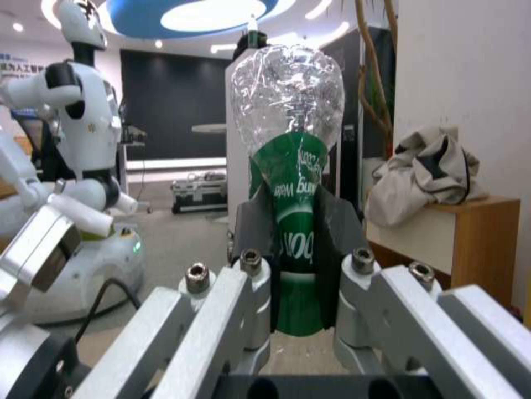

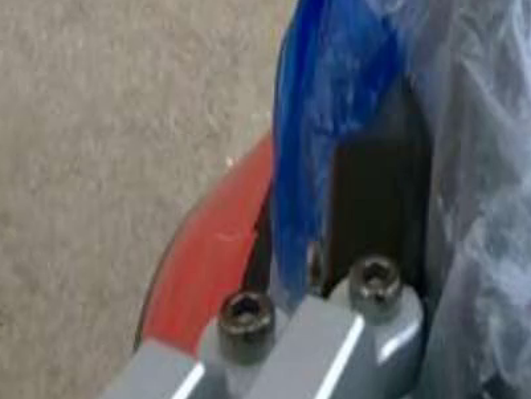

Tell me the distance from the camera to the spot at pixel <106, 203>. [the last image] 0.48 m
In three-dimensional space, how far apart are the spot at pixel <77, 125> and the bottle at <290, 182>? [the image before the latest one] 1.51 m
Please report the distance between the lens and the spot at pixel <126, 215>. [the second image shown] 0.49 m
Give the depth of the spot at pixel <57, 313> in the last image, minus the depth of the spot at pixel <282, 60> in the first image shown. 0.33 m
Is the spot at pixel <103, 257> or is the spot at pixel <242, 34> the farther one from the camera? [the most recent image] the spot at pixel <242, 34>
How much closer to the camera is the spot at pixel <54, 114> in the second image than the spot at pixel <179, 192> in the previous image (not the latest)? 2.64 m
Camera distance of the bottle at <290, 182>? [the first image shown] 0.11 m
